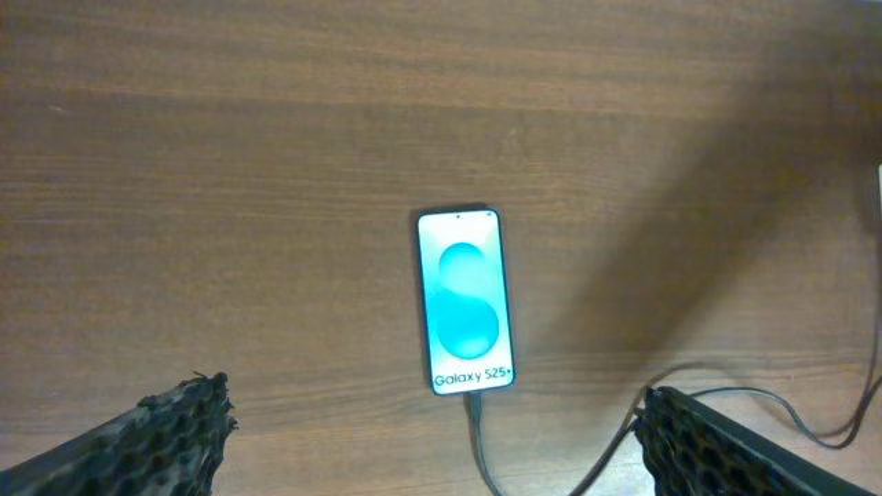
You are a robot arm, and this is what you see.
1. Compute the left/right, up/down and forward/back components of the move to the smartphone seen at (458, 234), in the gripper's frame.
Right: 1.5 centimeters / down: 9.1 centimeters / forward: 29.1 centimeters
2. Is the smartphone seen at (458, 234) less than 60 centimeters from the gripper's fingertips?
Yes
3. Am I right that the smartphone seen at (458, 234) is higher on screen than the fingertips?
Yes
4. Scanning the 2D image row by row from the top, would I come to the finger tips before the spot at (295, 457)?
Yes
